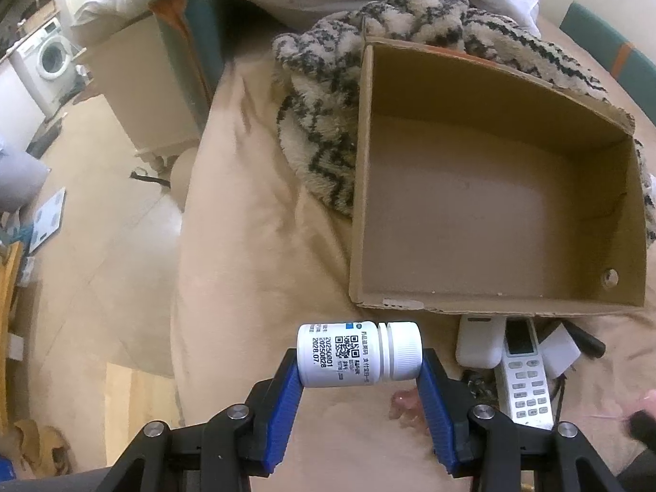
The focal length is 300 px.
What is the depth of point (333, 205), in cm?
26.8
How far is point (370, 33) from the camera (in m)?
0.286
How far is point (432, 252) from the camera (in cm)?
26.5
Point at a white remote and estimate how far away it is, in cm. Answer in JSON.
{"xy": [521, 378], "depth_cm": 21.3}
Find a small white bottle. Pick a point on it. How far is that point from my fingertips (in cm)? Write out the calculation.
Where the fingertips would meet: pixel (359, 355), depth ≈ 13.1 cm
Small white bottle: pixel (348, 353), depth ≈ 10.6 cm
Ahead = object depth - fingertip depth = 10.6 - 13.1 = -2.5 cm
Right of the fingertips ≈ -0.4 cm
Down from the fingertips ≈ -0.7 cm
Total distance = √(ahead² + right² + down²) = √((-2.5)² + (-0.4)² + (-0.7)²) = 2.6 cm
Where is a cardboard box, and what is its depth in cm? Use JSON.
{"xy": [500, 189], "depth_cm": 27.2}
